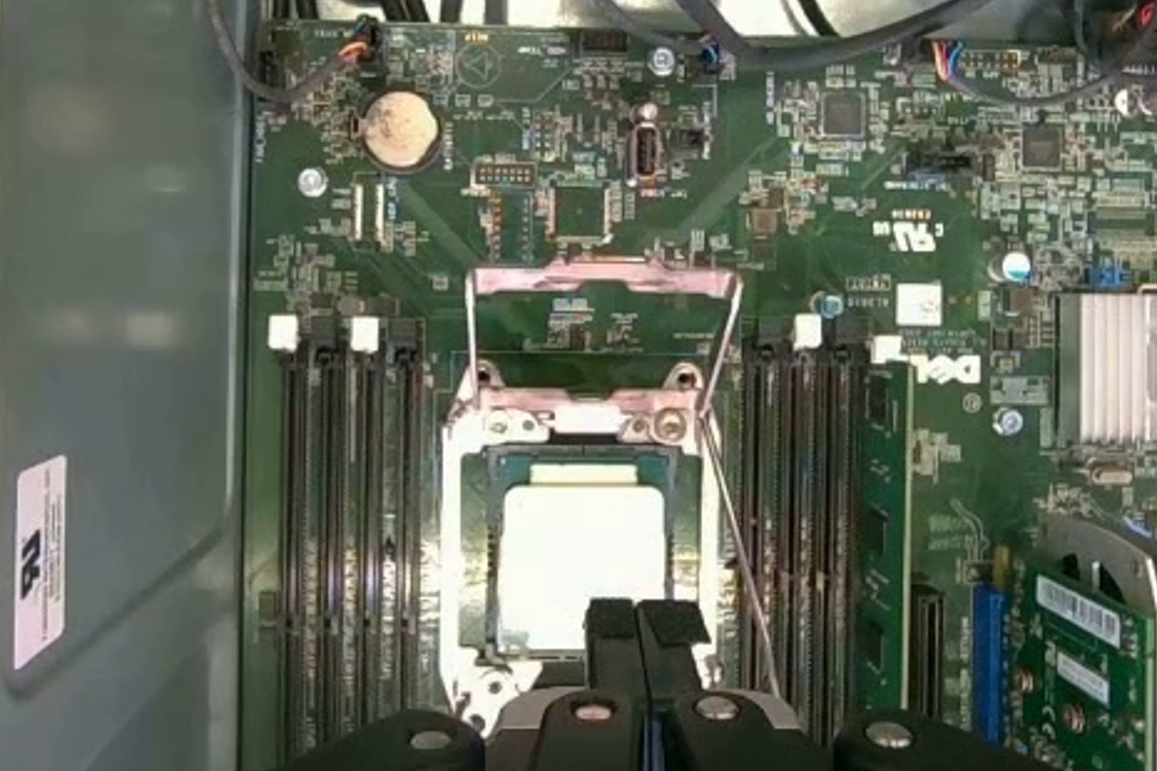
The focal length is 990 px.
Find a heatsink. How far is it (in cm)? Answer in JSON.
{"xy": [1145, 366], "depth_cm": 27.4}
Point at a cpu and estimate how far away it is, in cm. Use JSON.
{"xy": [585, 563], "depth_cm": 26.4}
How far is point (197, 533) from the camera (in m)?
0.235
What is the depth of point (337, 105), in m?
0.271
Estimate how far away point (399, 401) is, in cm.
26.7
